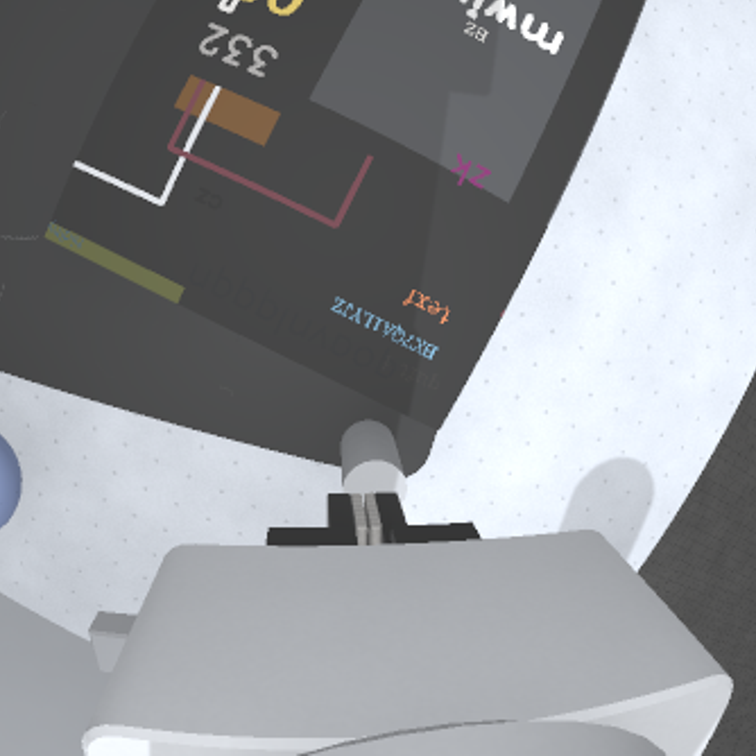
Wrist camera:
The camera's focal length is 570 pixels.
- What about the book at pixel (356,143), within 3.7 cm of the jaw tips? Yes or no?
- No.
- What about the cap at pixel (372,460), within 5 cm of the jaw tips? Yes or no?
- Yes.
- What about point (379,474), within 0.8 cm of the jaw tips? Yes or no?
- No.
